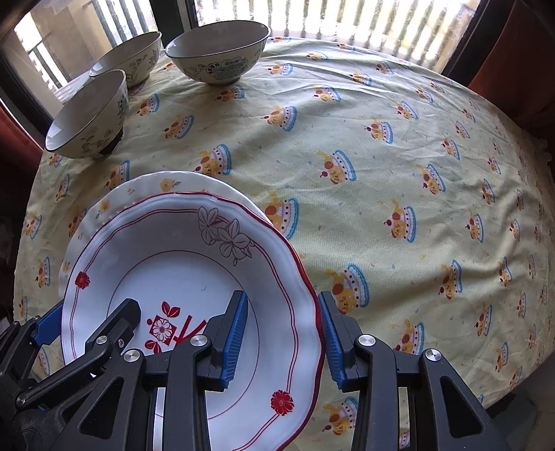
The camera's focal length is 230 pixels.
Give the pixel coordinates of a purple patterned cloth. not in view
